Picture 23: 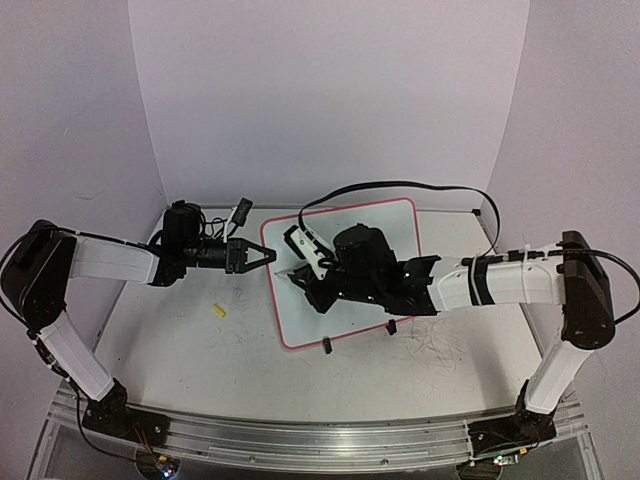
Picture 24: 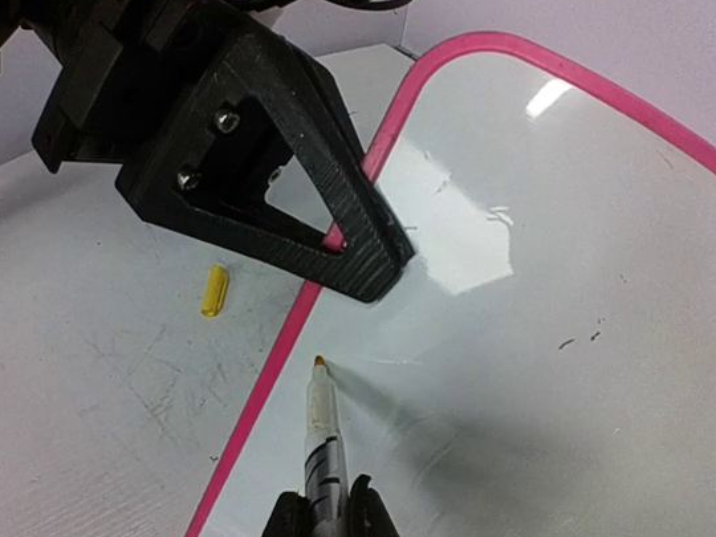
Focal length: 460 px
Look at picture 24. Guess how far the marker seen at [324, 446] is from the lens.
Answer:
The camera is 4.0 inches from the marker seen at [324, 446].
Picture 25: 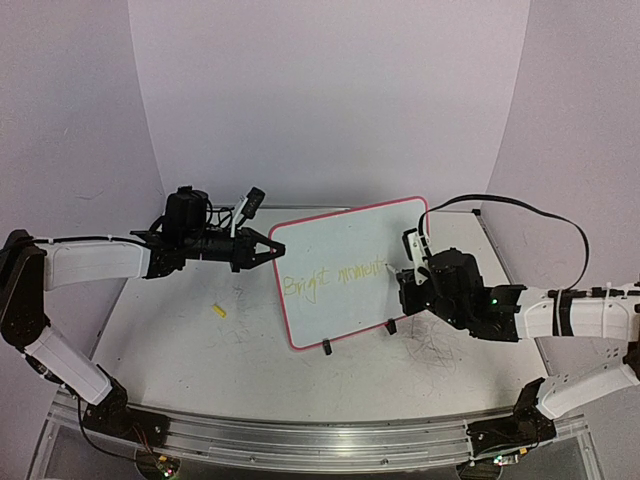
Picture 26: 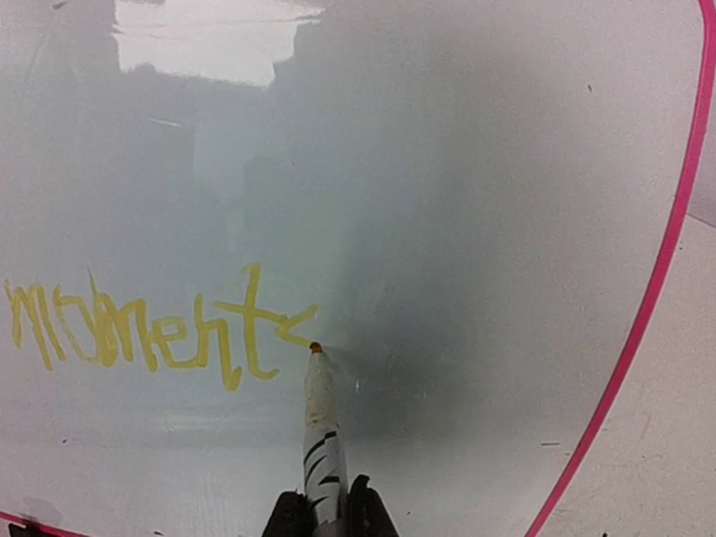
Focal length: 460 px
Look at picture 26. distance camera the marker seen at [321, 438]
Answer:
It's roughly 4.2 inches from the lens.
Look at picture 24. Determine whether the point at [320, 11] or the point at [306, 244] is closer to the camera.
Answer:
The nearer one is the point at [306, 244].
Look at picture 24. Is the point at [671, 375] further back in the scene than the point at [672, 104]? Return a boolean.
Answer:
False
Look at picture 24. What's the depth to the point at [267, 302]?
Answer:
Roughly 13.7 inches from the viewpoint.
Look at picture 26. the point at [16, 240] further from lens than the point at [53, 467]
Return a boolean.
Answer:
False
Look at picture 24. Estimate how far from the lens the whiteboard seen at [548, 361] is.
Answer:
About 4.5 inches.
